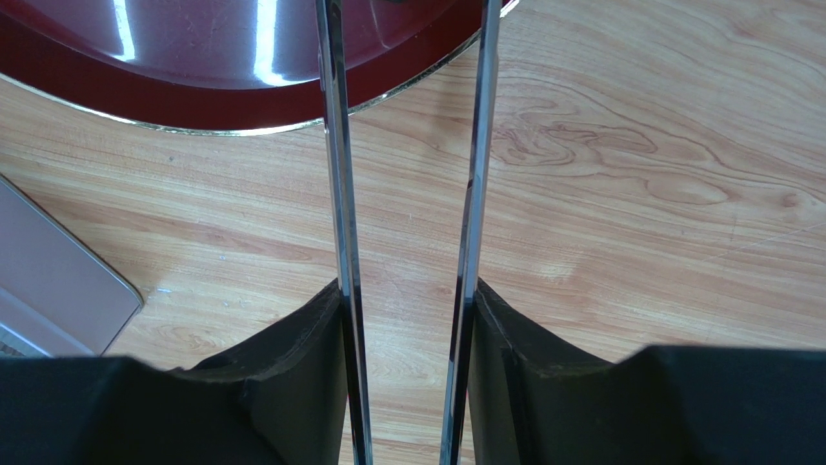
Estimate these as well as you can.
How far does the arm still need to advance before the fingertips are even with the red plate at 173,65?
3.2 inches
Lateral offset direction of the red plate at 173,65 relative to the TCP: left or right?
left
